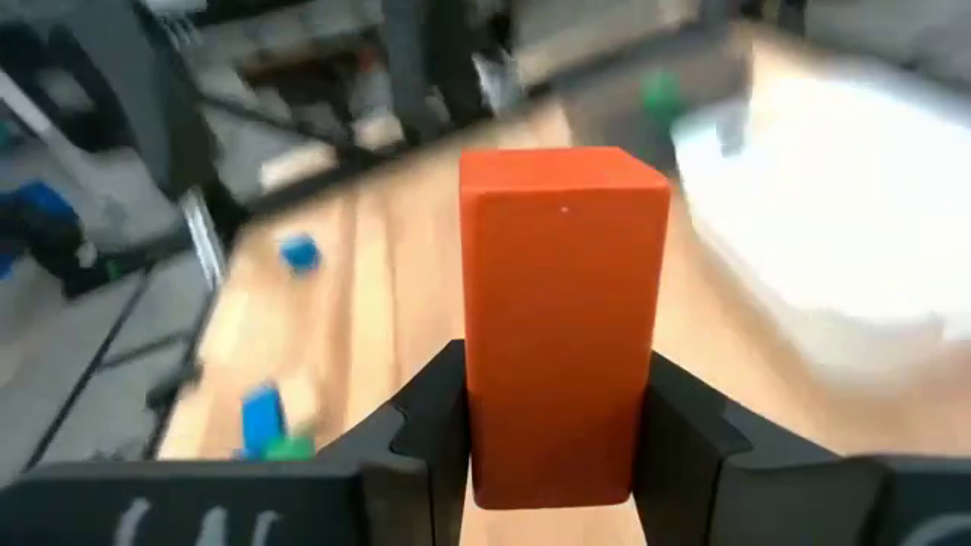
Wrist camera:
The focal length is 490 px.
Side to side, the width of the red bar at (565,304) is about 2.8 centimetres.
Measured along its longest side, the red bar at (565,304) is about 6.3 centimetres.
